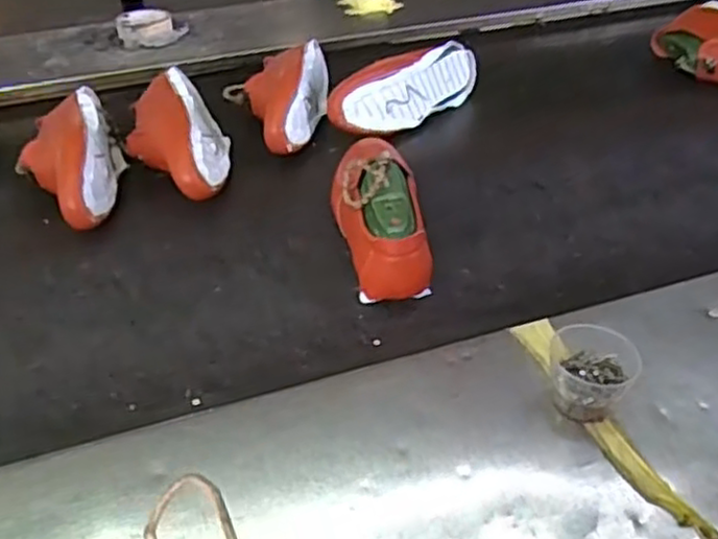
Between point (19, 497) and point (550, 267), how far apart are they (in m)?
0.53

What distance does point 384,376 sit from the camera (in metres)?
0.59

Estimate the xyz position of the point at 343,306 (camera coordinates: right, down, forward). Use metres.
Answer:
(-0.015, 0.036, 0.719)

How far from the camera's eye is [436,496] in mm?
508

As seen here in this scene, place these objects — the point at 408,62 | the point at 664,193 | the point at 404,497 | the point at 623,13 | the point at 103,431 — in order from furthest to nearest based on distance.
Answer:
the point at 623,13, the point at 408,62, the point at 664,193, the point at 103,431, the point at 404,497

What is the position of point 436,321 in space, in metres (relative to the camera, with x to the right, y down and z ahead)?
(0.074, 0.049, 0.702)

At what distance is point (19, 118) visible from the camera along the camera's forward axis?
1.00 m

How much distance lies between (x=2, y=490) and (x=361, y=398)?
26.3 centimetres

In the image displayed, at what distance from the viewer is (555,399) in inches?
22.31

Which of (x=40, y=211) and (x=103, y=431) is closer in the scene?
(x=103, y=431)

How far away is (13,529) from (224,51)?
832 mm

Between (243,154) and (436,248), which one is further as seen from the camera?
(243,154)

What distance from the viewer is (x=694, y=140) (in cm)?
97.2

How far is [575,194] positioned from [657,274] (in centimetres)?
15.9

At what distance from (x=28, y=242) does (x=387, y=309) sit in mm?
412

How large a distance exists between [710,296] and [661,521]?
0.26 m

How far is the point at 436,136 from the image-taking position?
3.274ft

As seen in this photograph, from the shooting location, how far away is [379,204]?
716 millimetres

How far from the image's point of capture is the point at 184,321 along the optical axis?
2.318ft

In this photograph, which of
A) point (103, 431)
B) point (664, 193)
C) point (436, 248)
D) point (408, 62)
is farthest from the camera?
point (408, 62)

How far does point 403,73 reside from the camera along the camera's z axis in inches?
38.58

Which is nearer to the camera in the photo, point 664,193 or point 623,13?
point 664,193

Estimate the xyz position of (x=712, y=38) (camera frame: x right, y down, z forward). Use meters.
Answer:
(0.526, -0.344, 1.105)
